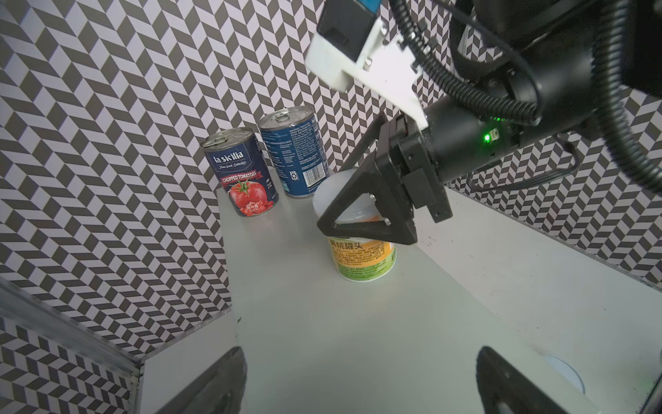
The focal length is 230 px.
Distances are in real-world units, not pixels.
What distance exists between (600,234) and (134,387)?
1329 mm

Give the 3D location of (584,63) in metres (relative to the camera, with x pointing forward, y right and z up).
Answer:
(0.129, 0.126, 0.086)

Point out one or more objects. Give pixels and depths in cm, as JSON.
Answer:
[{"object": "short yellow fruit can", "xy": [362, 261], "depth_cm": 23.1}]

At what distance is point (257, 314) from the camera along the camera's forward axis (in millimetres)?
238

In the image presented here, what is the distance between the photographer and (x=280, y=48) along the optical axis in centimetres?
49.6

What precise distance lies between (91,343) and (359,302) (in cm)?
70.3

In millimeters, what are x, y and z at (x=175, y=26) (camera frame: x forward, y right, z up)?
(399, -315, 323)

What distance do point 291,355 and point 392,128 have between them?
0.642ft

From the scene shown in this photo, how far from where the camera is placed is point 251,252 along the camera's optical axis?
0.308 m

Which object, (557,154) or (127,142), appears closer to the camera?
(127,142)

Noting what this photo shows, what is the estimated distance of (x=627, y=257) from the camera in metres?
0.630

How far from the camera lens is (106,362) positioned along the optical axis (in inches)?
21.59

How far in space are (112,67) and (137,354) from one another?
0.651 m

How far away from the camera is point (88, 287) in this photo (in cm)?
50.2

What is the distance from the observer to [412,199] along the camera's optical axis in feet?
0.550

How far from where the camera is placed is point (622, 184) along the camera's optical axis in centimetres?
57.8

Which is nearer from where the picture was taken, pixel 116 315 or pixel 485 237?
pixel 116 315

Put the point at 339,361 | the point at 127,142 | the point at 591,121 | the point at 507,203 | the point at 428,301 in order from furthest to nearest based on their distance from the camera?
1. the point at 507,203
2. the point at 127,142
3. the point at 428,301
4. the point at 339,361
5. the point at 591,121
